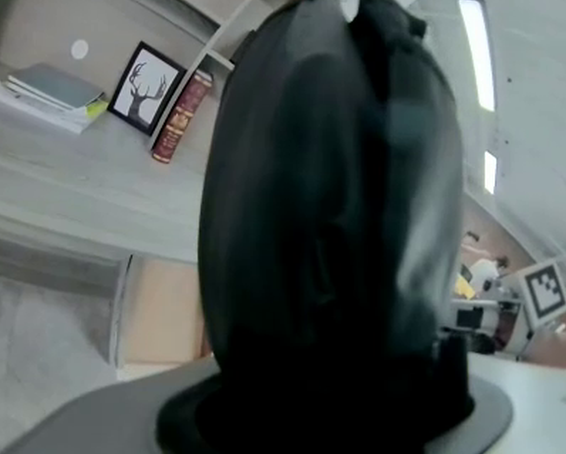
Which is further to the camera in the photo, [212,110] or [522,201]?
[522,201]

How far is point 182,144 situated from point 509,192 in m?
5.354

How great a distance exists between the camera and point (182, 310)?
0.445 metres

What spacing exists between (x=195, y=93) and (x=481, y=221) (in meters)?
5.840

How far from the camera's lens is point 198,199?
51.4 cm

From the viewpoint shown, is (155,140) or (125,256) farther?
(155,140)

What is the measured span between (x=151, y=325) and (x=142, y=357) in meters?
0.068

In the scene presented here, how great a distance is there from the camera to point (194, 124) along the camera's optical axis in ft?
2.054

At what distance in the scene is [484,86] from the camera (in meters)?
1.378

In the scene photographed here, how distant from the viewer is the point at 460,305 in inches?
6.86

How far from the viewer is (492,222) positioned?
355.8 centimetres

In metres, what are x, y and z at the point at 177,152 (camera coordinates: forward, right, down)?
(0.599, -0.310, -0.213)

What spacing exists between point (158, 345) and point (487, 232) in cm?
593.1

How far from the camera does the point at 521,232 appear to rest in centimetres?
307.8

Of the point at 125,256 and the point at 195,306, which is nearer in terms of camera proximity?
the point at 125,256

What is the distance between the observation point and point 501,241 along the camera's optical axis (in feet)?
11.105

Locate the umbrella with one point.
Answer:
[326, 208]

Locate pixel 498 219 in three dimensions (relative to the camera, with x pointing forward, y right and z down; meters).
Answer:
(3.487, 4.970, -0.254)
